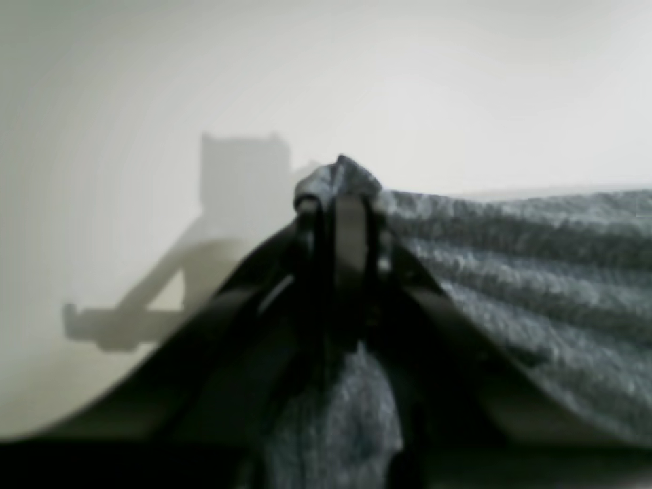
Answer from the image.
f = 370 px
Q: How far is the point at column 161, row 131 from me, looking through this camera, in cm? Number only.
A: 17.2
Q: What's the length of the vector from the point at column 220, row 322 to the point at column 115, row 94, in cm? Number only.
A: 15.7
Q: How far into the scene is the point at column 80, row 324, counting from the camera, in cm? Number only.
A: 16.5
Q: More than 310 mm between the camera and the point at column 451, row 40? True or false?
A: False
